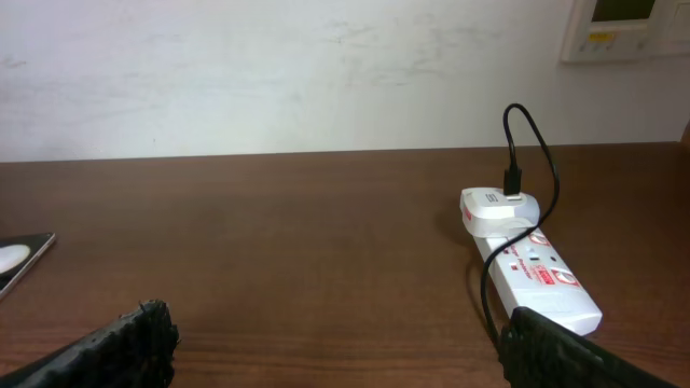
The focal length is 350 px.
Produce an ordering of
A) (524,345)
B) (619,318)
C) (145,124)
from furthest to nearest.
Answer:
(145,124)
(619,318)
(524,345)

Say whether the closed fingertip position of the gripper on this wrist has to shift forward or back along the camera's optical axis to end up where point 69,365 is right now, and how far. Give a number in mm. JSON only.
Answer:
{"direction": "back", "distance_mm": 34}

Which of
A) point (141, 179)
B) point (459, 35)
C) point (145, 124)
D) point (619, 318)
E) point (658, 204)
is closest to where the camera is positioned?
point (619, 318)

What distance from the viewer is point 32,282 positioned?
0.362m

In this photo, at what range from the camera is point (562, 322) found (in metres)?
0.262

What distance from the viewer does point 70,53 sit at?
55.2 centimetres

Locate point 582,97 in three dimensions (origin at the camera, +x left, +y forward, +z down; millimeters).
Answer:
(-394, 567, -156)

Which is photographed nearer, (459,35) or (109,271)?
(109,271)

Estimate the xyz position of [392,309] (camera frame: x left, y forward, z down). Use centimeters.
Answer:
(-4.5, 30.9, 10.4)

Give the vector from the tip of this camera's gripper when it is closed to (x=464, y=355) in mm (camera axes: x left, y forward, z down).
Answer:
(-94, 173, 90)

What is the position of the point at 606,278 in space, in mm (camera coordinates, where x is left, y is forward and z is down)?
(-252, 330, 82)

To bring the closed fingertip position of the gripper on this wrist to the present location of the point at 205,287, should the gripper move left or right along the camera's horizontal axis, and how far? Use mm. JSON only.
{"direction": "left", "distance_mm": 135}

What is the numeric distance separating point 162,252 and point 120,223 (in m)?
0.108

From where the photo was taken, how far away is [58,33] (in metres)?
0.538

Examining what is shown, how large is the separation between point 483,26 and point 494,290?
1.306 feet

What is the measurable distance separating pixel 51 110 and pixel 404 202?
2.034ft

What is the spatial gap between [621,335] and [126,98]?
71.6 cm

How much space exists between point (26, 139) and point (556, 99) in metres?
0.926

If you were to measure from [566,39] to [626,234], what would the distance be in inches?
12.12

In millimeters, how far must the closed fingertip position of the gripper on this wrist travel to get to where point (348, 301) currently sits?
235

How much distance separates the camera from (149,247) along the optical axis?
15.99 inches

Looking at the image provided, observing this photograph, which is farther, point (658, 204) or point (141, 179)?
point (141, 179)

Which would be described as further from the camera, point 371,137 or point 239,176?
point 371,137

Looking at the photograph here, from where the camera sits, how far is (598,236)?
1.266ft

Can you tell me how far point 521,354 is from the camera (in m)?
0.087

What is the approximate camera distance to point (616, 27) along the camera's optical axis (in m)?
0.504

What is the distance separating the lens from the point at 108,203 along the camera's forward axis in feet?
1.647
